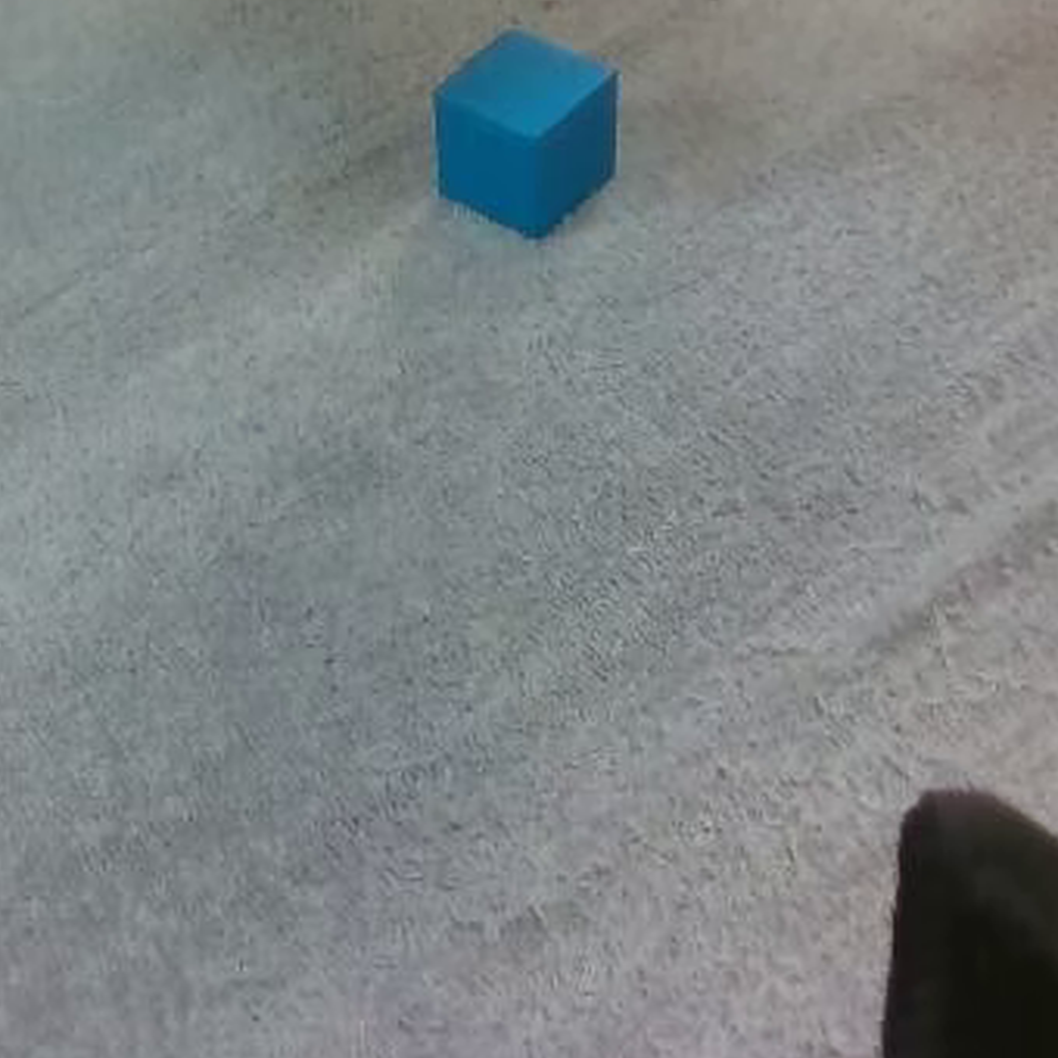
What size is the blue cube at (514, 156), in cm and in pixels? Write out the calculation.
Actual size ≈ 5.6 cm
Endpoints: (490, 218), (559, 44)
Size in the image = √((559 - 490)² + (218 - 44)²) = 187 px
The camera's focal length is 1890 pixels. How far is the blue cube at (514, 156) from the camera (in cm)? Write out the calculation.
Distance from the camera = focal length · actual size / size in the image = 1890 · 5.6 / 187 = 56.6 cm
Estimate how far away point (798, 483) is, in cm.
49.8
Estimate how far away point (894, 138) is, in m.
0.590
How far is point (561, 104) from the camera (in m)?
0.554
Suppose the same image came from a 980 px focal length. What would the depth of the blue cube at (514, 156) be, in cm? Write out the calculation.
Distance from the camera = focal length · actual size / size in the image = 980 · 5.6 / 187 = 29.3 cm
